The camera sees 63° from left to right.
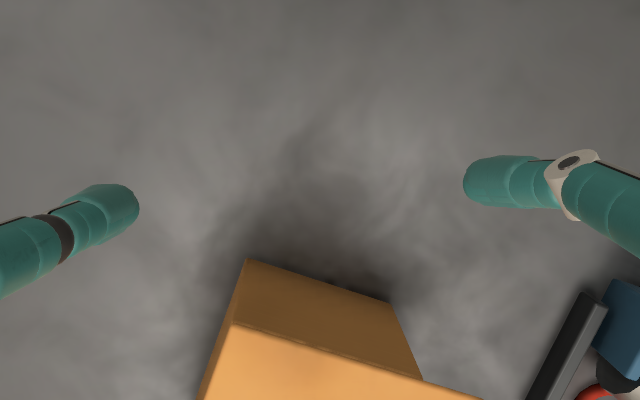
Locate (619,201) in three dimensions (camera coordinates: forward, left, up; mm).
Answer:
(103, -59, 0)

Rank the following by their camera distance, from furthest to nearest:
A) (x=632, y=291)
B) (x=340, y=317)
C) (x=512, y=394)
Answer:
(x=512, y=394) > (x=632, y=291) > (x=340, y=317)

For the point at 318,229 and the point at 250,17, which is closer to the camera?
the point at 250,17

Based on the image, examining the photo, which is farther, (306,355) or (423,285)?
(423,285)

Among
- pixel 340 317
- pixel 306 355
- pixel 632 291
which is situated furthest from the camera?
pixel 632 291

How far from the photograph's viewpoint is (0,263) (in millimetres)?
100

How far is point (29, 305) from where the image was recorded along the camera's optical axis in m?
0.30

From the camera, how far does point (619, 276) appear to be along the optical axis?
1.033 ft

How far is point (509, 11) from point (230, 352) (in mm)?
218

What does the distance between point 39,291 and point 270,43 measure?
18.9 cm

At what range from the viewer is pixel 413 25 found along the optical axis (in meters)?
0.27

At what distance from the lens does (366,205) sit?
29.5 centimetres

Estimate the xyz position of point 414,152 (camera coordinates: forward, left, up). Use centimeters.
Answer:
(28.9, -5.2, 2.6)

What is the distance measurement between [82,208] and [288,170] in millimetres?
159

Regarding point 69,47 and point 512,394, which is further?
point 512,394

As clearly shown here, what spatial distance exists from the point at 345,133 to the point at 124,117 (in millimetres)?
117

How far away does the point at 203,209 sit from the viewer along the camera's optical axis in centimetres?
29.0

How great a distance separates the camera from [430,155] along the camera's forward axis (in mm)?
290

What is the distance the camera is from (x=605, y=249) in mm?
310

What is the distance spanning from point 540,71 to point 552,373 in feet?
0.58

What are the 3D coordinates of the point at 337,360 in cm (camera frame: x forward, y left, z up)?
(22.6, -0.8, -6.9)

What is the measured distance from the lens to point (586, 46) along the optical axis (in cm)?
28.1

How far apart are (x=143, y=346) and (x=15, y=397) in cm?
8.3
